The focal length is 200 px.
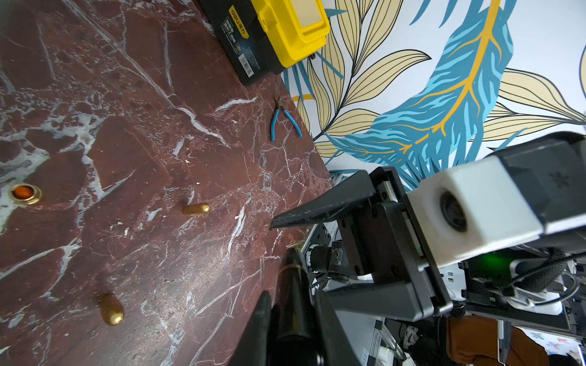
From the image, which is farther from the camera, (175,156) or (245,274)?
(245,274)

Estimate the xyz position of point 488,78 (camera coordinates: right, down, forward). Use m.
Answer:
(0.405, -0.200, 0.422)

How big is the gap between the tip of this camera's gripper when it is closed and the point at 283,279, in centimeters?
1.5

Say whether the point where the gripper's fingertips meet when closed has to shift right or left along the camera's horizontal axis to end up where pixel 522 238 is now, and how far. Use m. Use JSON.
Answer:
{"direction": "right", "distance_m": 0.091}

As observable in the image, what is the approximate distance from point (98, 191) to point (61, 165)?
0.047 meters

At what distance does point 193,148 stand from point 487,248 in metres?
0.405

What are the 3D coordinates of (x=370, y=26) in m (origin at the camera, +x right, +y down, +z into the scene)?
(0.178, -0.334, 0.470)

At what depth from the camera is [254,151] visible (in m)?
0.484

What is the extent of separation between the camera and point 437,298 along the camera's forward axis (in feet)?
0.452

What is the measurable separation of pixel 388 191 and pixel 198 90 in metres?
0.393

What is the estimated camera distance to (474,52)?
40.9 centimetres

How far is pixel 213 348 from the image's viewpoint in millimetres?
362

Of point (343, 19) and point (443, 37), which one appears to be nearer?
point (443, 37)

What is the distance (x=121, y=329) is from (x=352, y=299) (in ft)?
1.084

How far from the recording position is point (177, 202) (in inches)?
13.73

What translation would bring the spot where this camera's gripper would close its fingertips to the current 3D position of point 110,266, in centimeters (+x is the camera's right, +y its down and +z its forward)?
(-24.7, 5.7, 18.3)

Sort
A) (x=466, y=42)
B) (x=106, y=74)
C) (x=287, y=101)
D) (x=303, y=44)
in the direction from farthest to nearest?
(x=287, y=101), (x=466, y=42), (x=303, y=44), (x=106, y=74)

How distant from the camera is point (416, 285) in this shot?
13.2 cm

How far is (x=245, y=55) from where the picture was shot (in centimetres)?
43.1

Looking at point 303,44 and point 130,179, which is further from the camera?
point 303,44

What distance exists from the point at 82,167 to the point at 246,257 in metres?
0.295

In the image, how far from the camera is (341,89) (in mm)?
585

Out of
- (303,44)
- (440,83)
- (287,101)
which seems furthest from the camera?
(287,101)

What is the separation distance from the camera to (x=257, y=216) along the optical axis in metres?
0.468

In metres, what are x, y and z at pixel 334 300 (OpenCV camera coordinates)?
(0.027, 0.071, 0.131)

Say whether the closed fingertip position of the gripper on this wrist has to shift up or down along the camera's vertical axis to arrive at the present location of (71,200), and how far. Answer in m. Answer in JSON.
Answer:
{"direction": "up", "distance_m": 0.029}

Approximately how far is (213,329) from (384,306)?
35.4 cm
